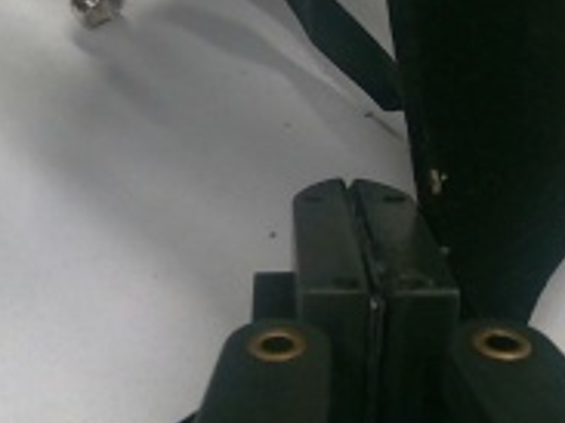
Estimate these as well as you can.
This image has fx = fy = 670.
Of point [517, 220] and point [211, 13], the more distant from the viewpoint is point [211, 13].
The distance from point [304, 54] to point [517, 220] is 0.073 m.
Straight-line distance, point [214, 251] to point [211, 13]: 0.064 m.
Comparing how far point [418, 415] and point [304, 54] are from the camera, the farther is point [304, 54].
Taking depth into account, point [418, 415] and point [91, 301] are 0.069 m apart.
The front-to-back separation from point [91, 301] back to point [217, 100] is 0.024 m.
In this image, the depth of point [214, 251] is roughly 0.127 m.
